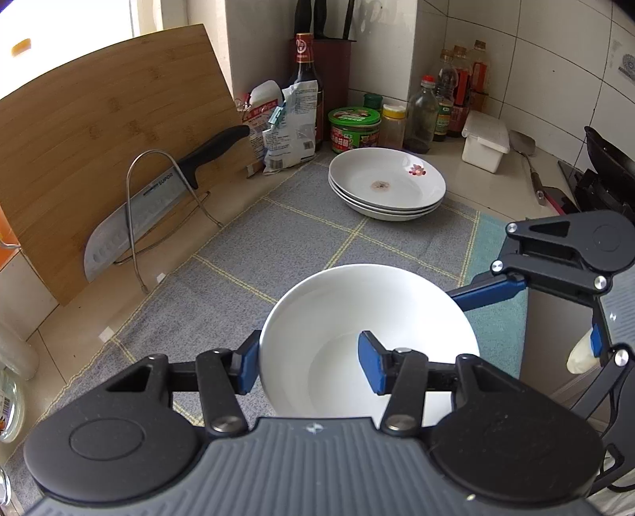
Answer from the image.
<question>What's the depth of the cleaver at 158,198 in this frame?
[A] 0.147 meters [B] 0.318 meters [C] 0.686 meters</question>
<answer>[B]</answer>
<question>distance camera the bamboo cutting board at 99,118
[A] 0.077 meters [B] 0.165 meters [C] 0.113 meters [D] 0.242 meters</question>
<answer>[D]</answer>
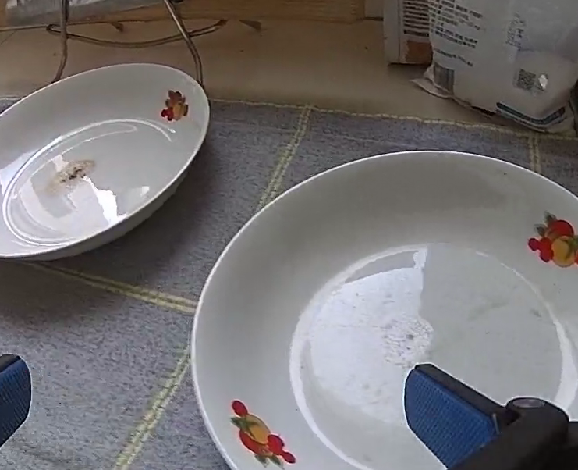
<question>What's the depth of the grey cloth mat at 97,319 in this frame?
[A] 0.131 meters [B] 0.029 meters [C] 0.062 meters [D] 0.277 meters</question>
<answer>[D]</answer>
<question>distance camera the spot at 42,304
[A] 0.289 meters [B] 0.143 meters</question>
<answer>[A]</answer>
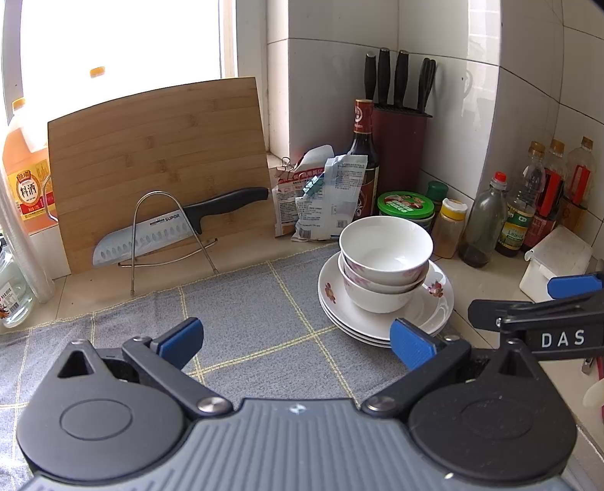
<question>What's the depth of the grey checked cloth at 243,313 in this frame?
[A] 0.373 meters [B] 0.559 meters</question>
<answer>[A]</answer>
<question>distance camera the knife at 177,224
[A] 0.392 meters [B] 0.647 meters [C] 0.237 meters [D] 1.069 meters</question>
<answer>[A]</answer>
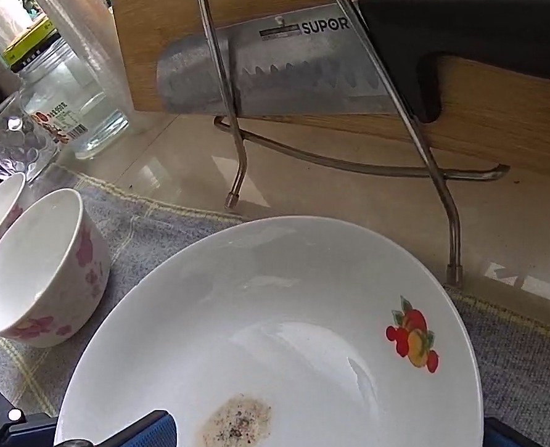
<question>What's the depth of the spot at 235,246 in this frame?
[A] 0.105 meters [B] 0.406 meters [C] 0.207 meters</question>
<answer>[C]</answer>
<question>distance camera the spot at 263,118
[A] 2.121 meters [B] 0.470 meters [C] 0.999 meters [D] 0.221 meters</question>
<answer>[D]</answer>
